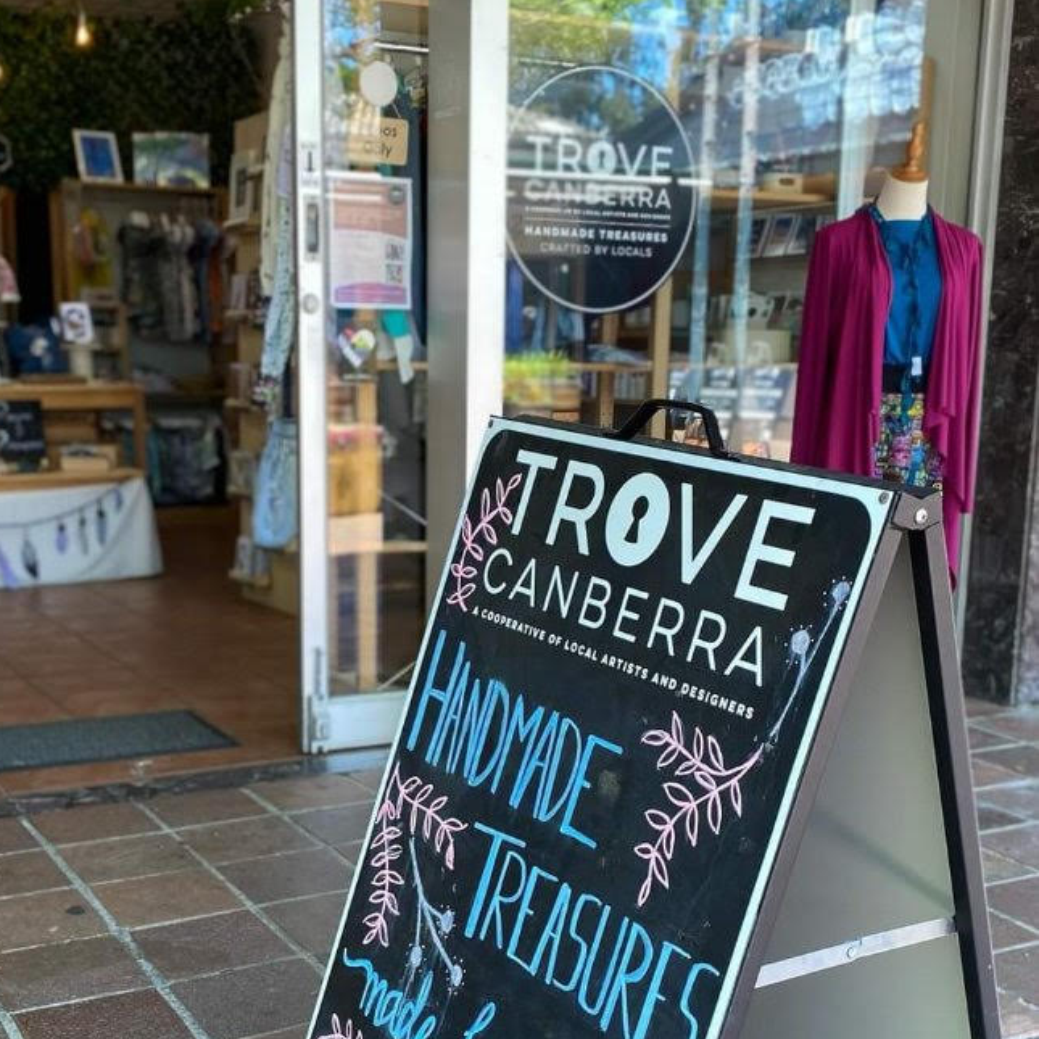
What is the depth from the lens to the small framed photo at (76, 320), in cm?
716.4
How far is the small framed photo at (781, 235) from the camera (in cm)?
444.9
